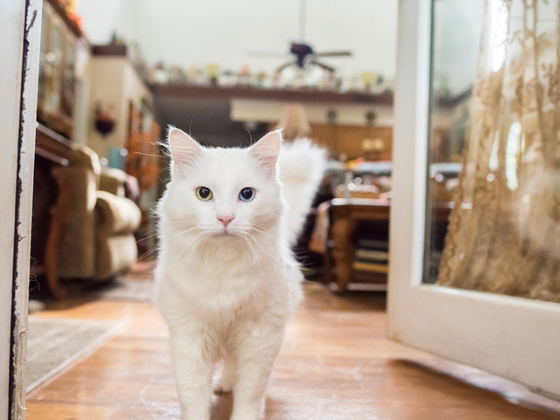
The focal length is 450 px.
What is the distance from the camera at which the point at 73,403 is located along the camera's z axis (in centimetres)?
108

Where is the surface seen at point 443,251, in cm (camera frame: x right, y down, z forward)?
(58, 15, 161)

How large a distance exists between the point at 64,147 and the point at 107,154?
3686mm

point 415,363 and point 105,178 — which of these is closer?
point 415,363

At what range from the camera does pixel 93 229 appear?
281 cm

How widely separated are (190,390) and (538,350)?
899 mm

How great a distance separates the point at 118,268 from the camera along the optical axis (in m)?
3.16

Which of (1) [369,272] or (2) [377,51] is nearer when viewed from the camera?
(1) [369,272]

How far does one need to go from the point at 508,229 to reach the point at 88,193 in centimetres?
227

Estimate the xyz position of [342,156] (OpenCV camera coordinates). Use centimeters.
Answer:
(112, -96, 824)

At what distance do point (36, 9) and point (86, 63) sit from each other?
5868 millimetres

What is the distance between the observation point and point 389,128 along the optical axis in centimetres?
848

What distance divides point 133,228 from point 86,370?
2.33 meters

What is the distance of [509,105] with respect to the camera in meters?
1.46

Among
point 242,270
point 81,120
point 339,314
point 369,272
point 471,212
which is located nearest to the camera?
point 242,270

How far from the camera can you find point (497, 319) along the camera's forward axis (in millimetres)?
1283

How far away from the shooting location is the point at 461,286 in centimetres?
150

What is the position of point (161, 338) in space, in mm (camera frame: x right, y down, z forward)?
(-486, 528, 1791)

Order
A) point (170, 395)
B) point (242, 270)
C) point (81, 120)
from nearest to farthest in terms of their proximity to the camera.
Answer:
point (242, 270), point (170, 395), point (81, 120)

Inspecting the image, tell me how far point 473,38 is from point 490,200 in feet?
1.93

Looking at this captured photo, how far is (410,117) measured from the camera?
1593 mm

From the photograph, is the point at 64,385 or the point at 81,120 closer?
the point at 64,385

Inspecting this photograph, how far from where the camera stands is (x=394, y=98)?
168 centimetres
